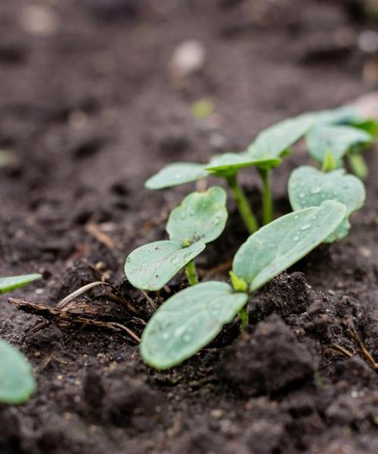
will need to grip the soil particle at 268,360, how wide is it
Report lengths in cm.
2.5 centimeters, roughly.
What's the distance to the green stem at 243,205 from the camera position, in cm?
Somewhere near 30.2 centimeters.
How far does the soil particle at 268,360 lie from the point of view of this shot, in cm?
Its depth is about 22.8 centimeters.
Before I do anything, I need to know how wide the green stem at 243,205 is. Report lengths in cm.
0.4 centimeters wide.
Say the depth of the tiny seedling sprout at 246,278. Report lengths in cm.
It's 23.5 centimeters away.
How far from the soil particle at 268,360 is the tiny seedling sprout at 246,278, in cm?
That's roughly 2.3 centimeters.
